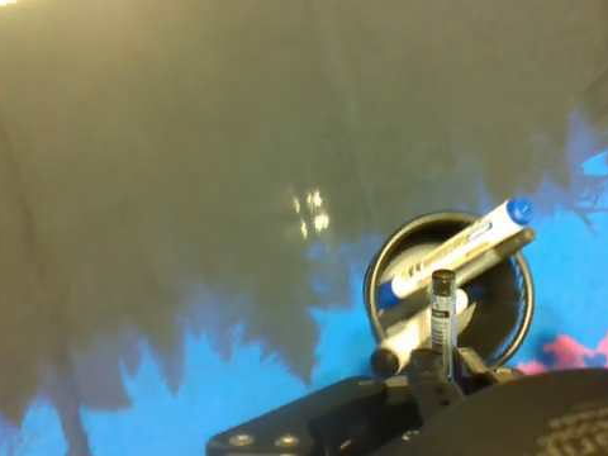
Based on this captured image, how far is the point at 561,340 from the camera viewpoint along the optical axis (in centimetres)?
39.3

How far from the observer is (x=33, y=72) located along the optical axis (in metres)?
0.42

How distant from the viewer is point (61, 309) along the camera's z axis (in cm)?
40.9

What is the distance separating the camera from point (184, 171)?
413 millimetres

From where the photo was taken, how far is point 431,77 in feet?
1.35

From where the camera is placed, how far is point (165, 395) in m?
0.40

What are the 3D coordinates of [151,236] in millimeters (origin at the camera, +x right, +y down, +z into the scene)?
(-106, 6, 410)

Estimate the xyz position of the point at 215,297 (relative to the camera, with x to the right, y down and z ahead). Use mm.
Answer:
(-61, 48, 405)

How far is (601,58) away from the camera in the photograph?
410mm

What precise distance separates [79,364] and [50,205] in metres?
0.11

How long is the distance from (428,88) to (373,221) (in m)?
0.11

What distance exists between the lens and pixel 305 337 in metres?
0.40

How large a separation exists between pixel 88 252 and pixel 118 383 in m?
0.09

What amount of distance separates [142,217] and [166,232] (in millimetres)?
20

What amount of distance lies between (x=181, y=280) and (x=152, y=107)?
0.409 feet

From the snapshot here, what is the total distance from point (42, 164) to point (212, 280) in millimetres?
143

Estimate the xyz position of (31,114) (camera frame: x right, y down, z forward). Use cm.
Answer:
(-19.0, -7.9, 42.0)

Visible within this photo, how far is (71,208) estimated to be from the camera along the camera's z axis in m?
0.41
